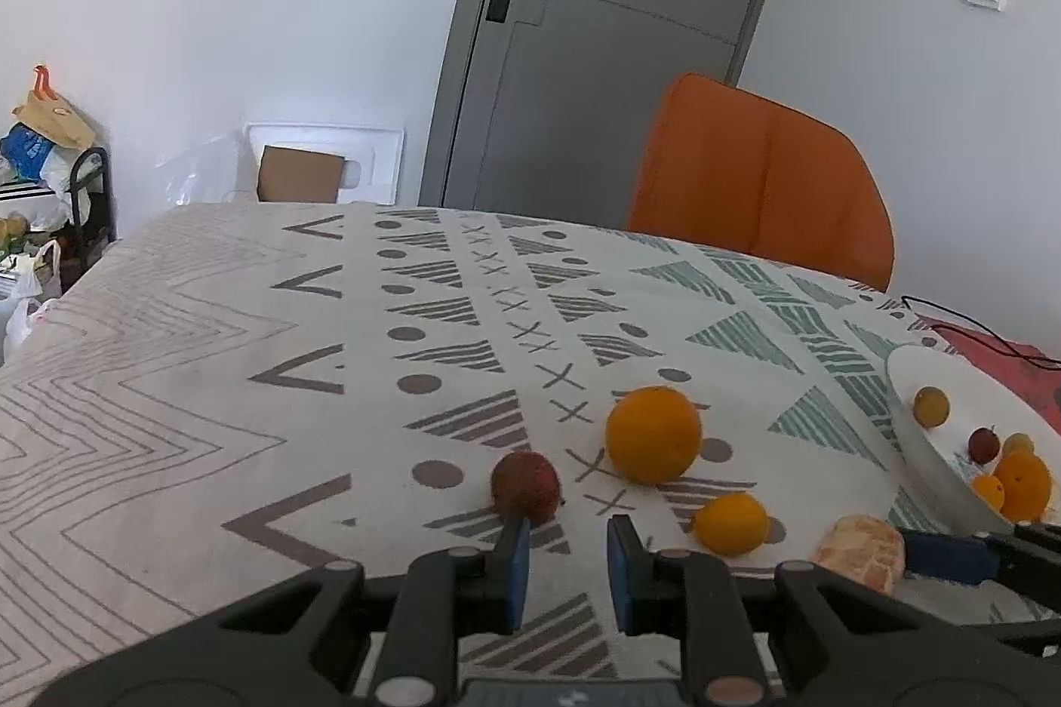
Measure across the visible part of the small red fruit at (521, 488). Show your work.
Physical size ≈ 2.3 cm
Edge pixels: (490, 488), (561, 488)
Size in pixels = 561 − 490 = 71 px
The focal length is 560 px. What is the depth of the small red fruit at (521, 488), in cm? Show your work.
Distance from the camera = focal length × physical size ÷ size in pixels = 560 × 2.3 ÷ 71 = 18.1 cm
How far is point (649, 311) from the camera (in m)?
0.345
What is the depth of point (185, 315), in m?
0.233
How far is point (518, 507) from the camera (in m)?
0.182
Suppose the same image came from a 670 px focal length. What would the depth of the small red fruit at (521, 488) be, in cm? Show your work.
Distance from the camera = focal length × physical size ÷ size in pixels = 670 × 2.3 ÷ 71 = 21.7 cm
